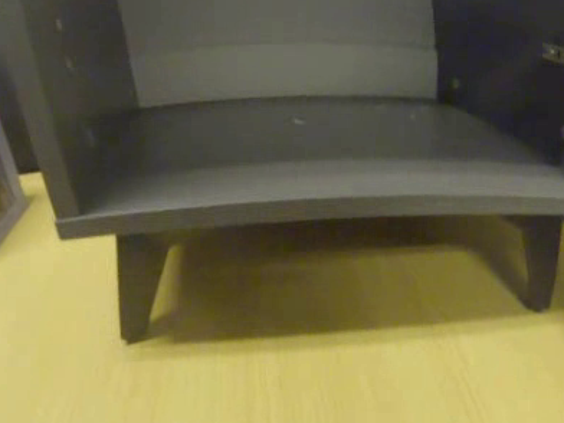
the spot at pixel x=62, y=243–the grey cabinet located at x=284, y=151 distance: 0.283 metres
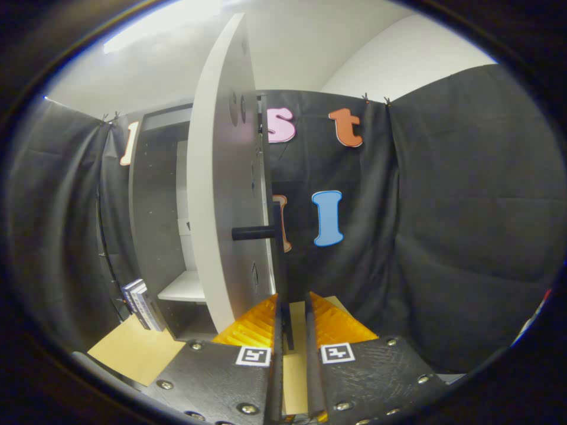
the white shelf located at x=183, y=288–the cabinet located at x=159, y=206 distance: 0.315 metres
